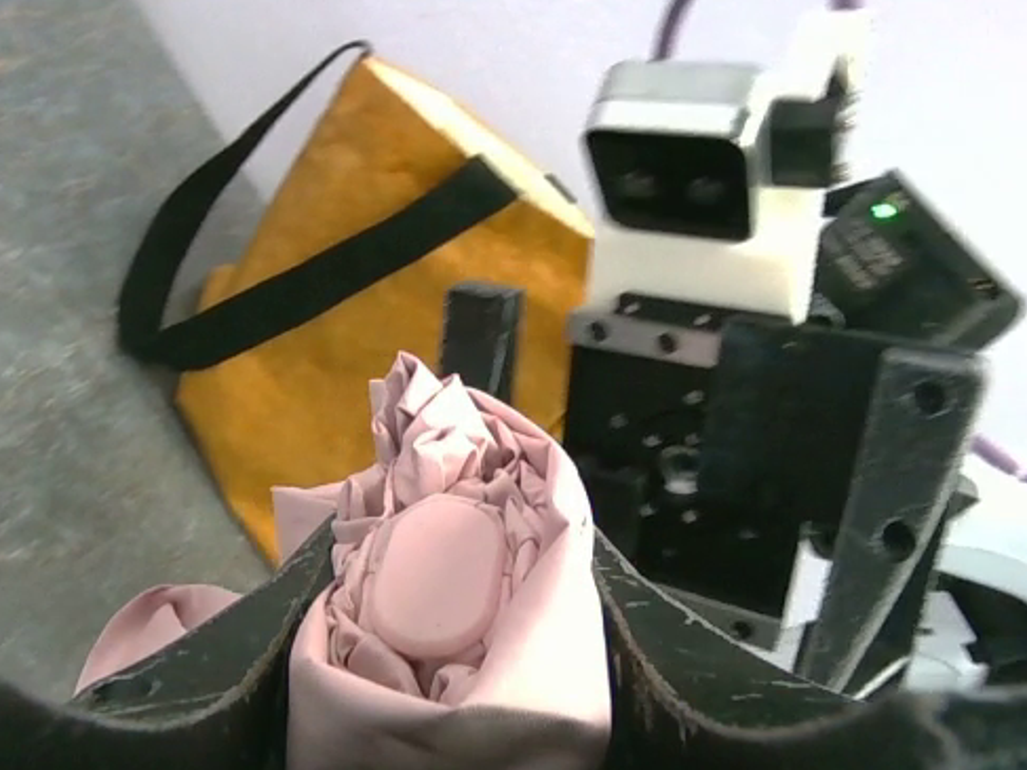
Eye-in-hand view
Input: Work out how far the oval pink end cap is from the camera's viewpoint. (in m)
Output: 0.102
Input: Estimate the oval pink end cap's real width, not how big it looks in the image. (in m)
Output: 0.016
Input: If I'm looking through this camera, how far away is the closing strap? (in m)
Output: 0.462
